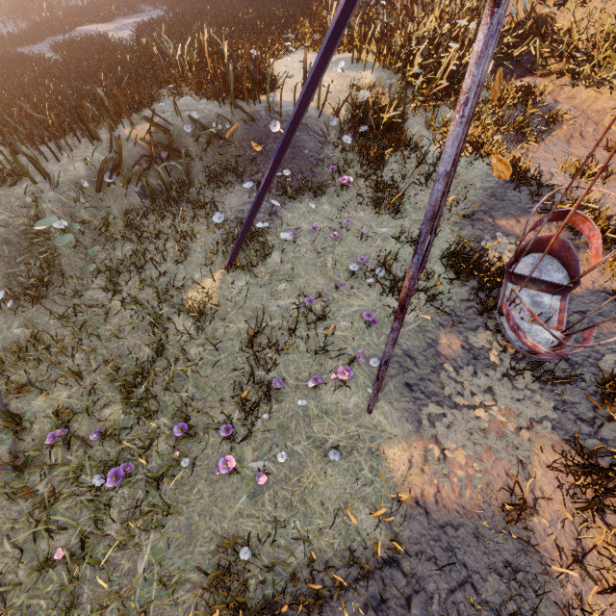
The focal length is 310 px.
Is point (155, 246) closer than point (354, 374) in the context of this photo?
No

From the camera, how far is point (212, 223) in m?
6.60

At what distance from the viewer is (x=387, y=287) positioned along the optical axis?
17.6 ft

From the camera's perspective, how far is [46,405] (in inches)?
178

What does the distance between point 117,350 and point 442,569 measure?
5242 mm

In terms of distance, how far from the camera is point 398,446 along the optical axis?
3.90 meters

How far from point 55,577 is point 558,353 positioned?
20.2ft

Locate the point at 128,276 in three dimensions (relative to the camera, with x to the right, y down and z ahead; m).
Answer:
(-3.57, -0.62, 6.13)

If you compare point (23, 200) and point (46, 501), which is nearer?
point (46, 501)

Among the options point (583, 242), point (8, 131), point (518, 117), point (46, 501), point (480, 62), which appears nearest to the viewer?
point (480, 62)

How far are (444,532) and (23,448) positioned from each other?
540 cm

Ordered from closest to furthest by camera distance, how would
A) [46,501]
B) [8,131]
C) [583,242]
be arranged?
[46,501] < [583,242] < [8,131]

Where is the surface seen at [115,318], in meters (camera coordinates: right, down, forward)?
(-3.42, 0.18, 5.46)

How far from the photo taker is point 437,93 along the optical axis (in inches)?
349

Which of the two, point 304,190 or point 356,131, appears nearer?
point 304,190

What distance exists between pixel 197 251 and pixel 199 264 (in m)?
0.40

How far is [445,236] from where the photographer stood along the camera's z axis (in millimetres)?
6270

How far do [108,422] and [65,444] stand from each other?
1.75ft

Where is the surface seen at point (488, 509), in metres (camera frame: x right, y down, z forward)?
(2.05, 2.29, 3.49)

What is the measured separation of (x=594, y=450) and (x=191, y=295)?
245 inches

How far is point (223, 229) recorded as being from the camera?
684 cm

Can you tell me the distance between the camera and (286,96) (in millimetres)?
8773

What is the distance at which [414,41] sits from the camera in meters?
9.21
